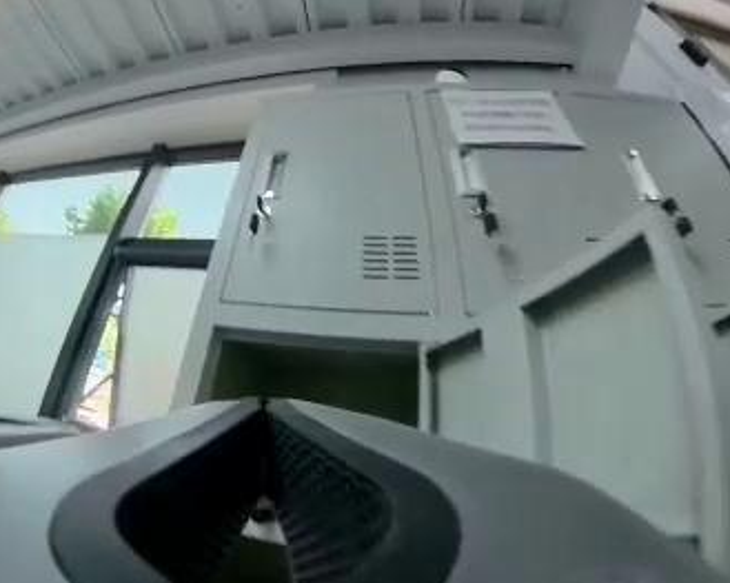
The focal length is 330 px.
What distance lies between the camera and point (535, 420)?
215 mm

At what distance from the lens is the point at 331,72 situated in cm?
128.1

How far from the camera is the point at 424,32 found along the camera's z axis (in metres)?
1.234

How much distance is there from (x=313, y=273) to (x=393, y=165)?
0.206 metres

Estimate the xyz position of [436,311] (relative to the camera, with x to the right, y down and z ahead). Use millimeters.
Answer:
(78, 22, 382)

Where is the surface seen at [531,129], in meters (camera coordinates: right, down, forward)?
(0.279, -0.245, 0.499)

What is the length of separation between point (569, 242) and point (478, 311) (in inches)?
6.28

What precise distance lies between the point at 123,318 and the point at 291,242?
1.268 meters

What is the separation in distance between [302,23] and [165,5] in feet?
2.246

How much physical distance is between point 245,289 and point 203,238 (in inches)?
44.87

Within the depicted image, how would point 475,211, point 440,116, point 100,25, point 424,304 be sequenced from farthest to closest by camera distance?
point 100,25 → point 440,116 → point 475,211 → point 424,304

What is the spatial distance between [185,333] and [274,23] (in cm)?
147.8

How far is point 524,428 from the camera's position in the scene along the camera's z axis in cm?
21.9

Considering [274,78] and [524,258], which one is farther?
[274,78]

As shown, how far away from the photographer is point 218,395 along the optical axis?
1.276ft

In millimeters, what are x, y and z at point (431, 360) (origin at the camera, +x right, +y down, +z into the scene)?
(68, 70, 352)

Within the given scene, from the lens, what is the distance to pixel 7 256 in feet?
4.207

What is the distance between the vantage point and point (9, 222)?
4.593ft

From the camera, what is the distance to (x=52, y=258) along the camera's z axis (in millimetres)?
1289

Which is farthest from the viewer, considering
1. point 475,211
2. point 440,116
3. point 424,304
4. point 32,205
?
point 32,205

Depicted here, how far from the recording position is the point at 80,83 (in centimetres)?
127.1

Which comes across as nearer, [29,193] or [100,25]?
[100,25]

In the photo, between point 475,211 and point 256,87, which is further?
point 256,87
